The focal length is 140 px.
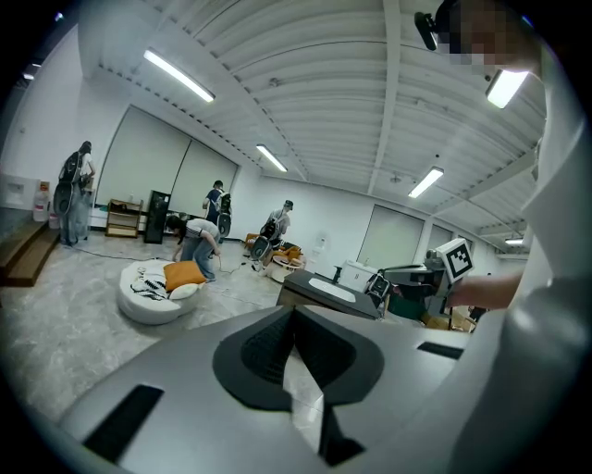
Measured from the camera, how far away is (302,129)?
2.146 metres

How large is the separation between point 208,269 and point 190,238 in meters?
0.540

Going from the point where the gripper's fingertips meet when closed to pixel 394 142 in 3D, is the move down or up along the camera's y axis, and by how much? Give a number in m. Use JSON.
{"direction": "up", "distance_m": 1.517}

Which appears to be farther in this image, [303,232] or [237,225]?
[237,225]

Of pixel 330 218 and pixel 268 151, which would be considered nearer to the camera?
pixel 268 151

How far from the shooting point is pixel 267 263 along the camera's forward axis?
2.757 m

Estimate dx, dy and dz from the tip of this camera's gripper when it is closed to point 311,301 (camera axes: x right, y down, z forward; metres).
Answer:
(0.131, 0.450, 0.923)

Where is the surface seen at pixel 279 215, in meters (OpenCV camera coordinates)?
(-0.263, -0.422, 2.623)

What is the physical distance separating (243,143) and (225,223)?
2384 millimetres

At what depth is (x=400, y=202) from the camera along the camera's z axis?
122.36 inches

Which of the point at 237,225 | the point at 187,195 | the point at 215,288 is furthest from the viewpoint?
the point at 237,225

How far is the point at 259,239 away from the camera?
103.52 inches

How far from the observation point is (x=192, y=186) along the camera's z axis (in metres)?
3.160

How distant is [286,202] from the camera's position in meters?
2.730

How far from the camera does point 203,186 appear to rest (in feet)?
11.198

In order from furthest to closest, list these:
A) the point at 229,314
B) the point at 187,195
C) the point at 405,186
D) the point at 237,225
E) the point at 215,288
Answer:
the point at 237,225, the point at 187,195, the point at 405,186, the point at 215,288, the point at 229,314

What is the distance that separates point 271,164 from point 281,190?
926 millimetres

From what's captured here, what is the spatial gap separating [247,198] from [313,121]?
140.29 inches

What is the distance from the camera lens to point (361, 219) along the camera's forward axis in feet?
12.037

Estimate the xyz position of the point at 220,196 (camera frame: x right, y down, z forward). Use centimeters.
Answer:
(-140.1, -78.1, 244.5)

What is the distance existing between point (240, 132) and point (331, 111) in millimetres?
2274

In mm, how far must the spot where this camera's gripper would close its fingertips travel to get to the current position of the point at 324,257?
3994

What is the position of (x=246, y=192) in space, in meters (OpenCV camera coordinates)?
(-1.669, -1.607, 4.675)

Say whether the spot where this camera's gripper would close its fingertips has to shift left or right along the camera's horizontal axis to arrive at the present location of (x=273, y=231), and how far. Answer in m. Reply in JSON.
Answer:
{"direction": "left", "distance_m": 0.385}

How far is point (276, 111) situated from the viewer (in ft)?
5.996

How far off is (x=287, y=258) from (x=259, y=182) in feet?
10.217

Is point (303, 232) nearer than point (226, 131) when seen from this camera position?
No
